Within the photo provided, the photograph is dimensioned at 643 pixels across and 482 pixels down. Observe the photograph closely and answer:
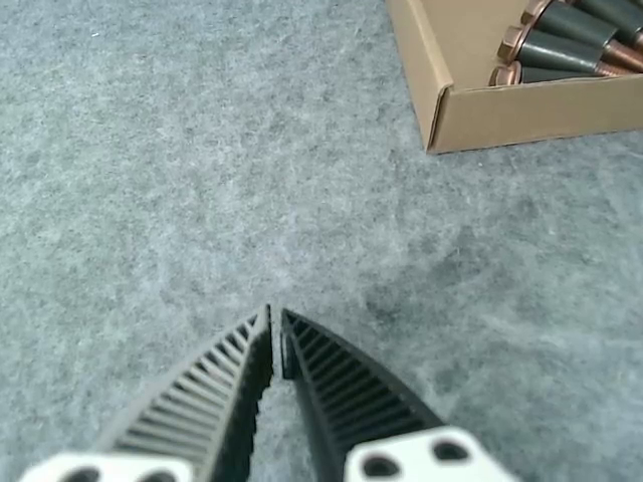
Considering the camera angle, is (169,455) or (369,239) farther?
(369,239)

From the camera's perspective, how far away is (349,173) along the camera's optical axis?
191 mm

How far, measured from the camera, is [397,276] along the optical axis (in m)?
0.174

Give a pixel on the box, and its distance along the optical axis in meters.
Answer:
[521,111], 0.183 meters

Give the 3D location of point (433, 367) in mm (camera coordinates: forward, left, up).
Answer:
(160, -40, -43)

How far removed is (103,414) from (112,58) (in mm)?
173

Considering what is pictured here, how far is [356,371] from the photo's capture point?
0.099 m

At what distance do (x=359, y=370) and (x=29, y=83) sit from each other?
23.6 cm

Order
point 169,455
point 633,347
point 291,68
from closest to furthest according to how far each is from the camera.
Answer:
point 169,455
point 633,347
point 291,68

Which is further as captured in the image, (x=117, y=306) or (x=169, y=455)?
(x=117, y=306)

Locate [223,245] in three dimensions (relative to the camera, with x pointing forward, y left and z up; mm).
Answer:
(187, 40, 0)

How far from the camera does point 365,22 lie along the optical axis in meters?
0.229

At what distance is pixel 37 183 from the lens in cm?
20.7

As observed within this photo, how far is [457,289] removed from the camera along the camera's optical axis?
0.170 meters

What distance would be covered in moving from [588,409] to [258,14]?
0.228 m

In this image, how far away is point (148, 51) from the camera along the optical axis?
9.15 inches

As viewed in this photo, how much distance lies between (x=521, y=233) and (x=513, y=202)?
14 millimetres

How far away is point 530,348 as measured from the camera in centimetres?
16.0
